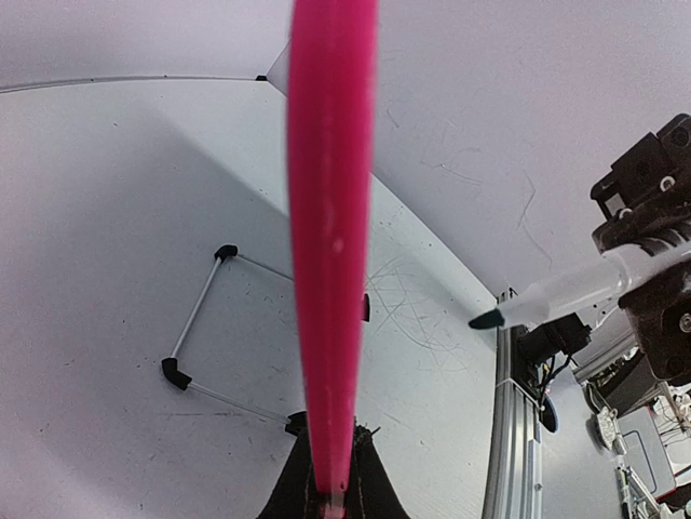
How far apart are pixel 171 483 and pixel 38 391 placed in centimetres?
10.1

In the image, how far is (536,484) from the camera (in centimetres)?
36.3

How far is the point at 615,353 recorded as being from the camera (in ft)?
2.228

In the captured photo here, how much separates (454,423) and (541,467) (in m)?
0.178

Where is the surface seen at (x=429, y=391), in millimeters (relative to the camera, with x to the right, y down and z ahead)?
(107, 160, 395)

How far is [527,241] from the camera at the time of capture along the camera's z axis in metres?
0.701

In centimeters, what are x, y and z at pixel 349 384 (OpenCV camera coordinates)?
(0.2, 1.6, 4.2)

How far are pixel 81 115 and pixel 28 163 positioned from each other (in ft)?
0.368

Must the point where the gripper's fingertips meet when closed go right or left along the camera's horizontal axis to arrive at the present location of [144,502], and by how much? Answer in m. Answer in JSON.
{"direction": "left", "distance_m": 0.115}

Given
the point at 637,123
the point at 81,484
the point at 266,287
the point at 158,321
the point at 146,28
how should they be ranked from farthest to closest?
the point at 637,123
the point at 146,28
the point at 266,287
the point at 158,321
the point at 81,484

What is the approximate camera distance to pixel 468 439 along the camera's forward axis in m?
0.377

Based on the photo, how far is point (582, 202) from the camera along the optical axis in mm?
627

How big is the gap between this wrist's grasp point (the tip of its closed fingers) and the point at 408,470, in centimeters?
26.3

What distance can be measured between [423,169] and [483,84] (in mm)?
216

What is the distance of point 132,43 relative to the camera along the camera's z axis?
1.395ft

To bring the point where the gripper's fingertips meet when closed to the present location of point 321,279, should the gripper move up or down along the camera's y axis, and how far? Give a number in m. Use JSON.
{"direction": "up", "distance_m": 0.049}

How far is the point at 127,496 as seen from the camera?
15.9 cm

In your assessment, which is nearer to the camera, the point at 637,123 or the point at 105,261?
the point at 105,261

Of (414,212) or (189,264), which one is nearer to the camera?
(189,264)

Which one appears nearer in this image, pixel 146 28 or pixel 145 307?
pixel 145 307

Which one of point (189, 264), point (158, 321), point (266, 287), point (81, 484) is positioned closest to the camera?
point (81, 484)

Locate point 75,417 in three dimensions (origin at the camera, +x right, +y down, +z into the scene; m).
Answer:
(-0.160, 0.101, 0.170)

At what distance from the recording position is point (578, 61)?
21.12 inches

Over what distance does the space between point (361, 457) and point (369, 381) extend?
29.1 cm

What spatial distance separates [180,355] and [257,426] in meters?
0.078

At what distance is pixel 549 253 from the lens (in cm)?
68.9

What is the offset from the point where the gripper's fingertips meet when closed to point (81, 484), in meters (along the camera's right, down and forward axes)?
(-0.146, 0.081, 0.052)
